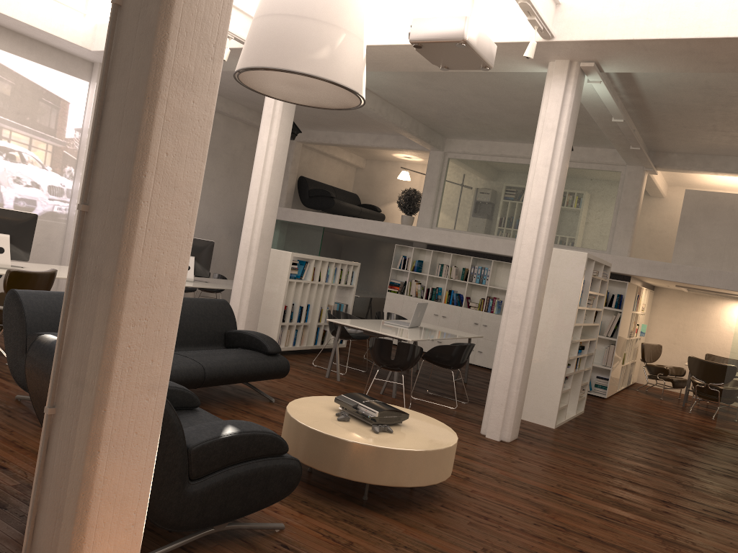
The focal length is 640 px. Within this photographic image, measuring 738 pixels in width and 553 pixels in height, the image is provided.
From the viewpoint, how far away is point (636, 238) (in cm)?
1733

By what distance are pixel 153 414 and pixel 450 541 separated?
114 inches

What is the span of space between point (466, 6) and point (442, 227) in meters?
8.26

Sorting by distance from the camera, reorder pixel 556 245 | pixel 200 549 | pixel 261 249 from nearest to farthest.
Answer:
pixel 200 549, pixel 261 249, pixel 556 245

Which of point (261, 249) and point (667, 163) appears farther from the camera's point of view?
point (667, 163)

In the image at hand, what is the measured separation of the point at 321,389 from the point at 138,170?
702cm

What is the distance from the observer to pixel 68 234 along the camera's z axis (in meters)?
13.2

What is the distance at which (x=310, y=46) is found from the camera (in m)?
6.01

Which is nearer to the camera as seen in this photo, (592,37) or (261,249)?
(592,37)

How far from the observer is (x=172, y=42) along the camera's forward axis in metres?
2.81

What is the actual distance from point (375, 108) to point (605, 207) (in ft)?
18.3

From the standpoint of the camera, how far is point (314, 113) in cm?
1583

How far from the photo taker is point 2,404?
6.31m

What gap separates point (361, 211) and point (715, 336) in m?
10.3

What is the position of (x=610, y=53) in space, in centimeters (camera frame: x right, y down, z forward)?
(291, -269, 772)

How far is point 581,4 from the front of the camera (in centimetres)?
745

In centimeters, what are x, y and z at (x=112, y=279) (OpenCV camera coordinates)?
(-113, 1, 282)

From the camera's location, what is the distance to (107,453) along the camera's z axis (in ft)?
9.47

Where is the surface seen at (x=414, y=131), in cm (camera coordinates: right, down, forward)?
(105, -332, 1461)

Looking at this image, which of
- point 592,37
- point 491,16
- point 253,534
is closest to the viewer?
point 253,534

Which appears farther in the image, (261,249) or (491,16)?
(261,249)

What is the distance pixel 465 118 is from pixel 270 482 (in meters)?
10.8

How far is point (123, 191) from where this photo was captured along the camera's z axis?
2816mm
